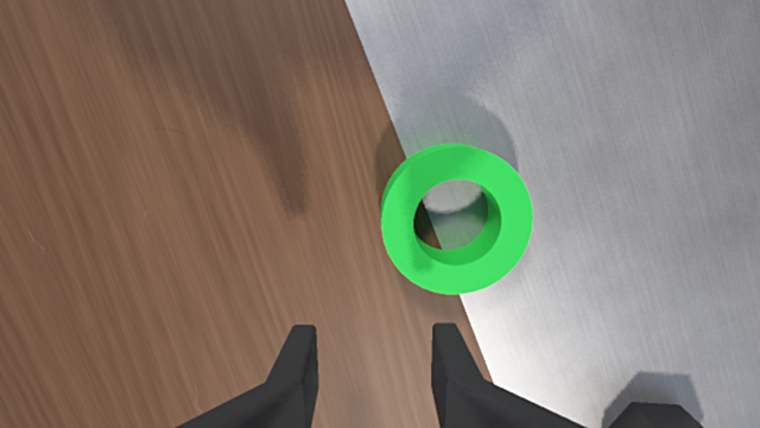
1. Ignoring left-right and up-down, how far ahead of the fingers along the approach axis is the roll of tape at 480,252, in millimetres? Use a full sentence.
Ignoring sideways offset, the roll of tape at 480,252 is ahead of the fingertips along the gripper's axis by 37mm.
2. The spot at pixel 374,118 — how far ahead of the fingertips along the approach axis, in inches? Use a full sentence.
The axial distance from the jaws to the spot at pixel 374,118 is 2.2in.
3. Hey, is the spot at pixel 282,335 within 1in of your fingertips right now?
Nope.
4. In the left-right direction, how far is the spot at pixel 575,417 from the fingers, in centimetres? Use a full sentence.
Relative to the jaws, the side-to-side position of the spot at pixel 575,417 is 9.0cm to the right.
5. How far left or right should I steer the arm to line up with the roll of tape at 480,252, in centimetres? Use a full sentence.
For the fingers to line up with the roll of tape at 480,252, the hand should shift 4.0cm to the right.
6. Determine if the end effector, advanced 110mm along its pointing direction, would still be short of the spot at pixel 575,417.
Nope.
